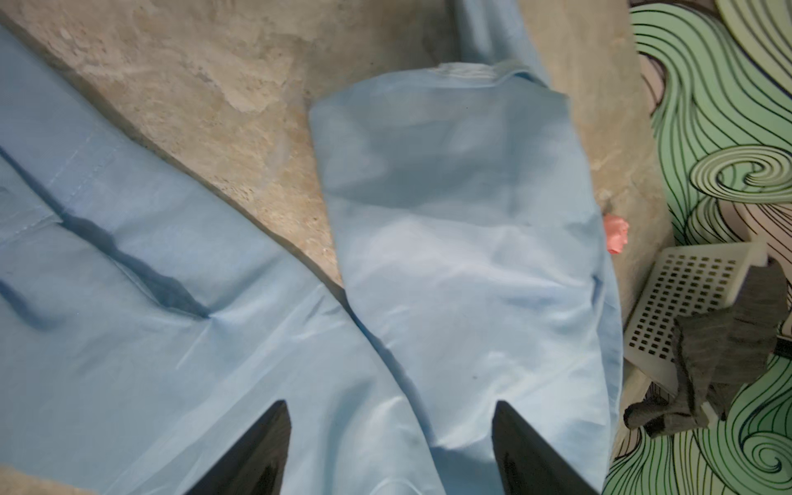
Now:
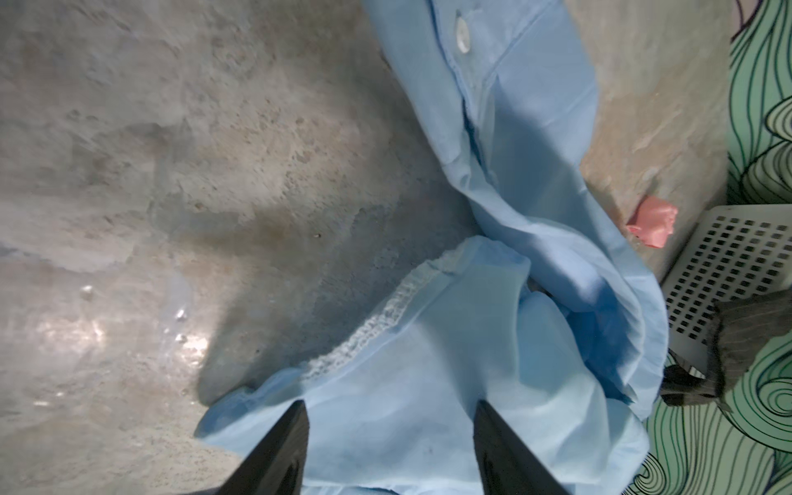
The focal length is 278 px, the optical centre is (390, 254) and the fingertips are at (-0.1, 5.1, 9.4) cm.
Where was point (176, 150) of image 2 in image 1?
[306, 55]
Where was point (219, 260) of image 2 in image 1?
[309, 135]
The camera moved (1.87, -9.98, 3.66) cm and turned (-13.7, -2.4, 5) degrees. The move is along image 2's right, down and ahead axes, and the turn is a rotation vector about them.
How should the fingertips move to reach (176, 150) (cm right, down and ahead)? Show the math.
Same point in image 1: (306, 55)
Lens distortion: small, but non-square pixels can throw off triangulation
Estimated depth ≈ 8.9 cm
Right of the camera = (x - centre x) × depth / focal length = (176 - 390) × 8.9 / 278 = -6.9 cm
Down from the camera = (y - centre y) × depth / focal length = (150 - 254) × 8.9 / 278 = -3.3 cm
From the fingertips = (right, down, depth) - fingertips = (-6.9, -3.3, 8.9) - (-0.1, 5.1, 9.4) = (-6.8, -8.4, -0.5) cm
Would the fingertips close on that exact spot? no
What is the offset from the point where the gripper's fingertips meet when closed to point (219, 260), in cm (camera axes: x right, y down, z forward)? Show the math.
Same point in image 1: (309, 135)
Lens distortion: small
Corrected for the turn = (309, 135) rotated by (13.7, 2.4, -5) degrees = (296, 57)
Parallax in y = 57 - 260 = -203 px
Pixels from centre = 57 - 254 = -197 px
Depth = (focal length × move down - pixels from centre × move ahead) / parallax = (278 × (-9.98) - (-197) × 3.66) / (-203) = (-2774.44 - (-721.02)) / (-203) = -2053.42 / (-203) = 10.1 cm
Right of the camera = (x - centre x) × depth / focal length = (219 - 390) × 10.1 / 278 = -6.2 cm
Down from the camera = (y - centre y) × depth / focal length = (260 - 254) × 10.1 / 278 = 0.2 cm
From the fingertips = (right, down, depth) - fingertips = (-6.2, 0.2, 10.1) - (-0.1, 5.1, 9.4) = (-6.1, -4.9, 0.7) cm
Would the fingertips close on that exact spot? no
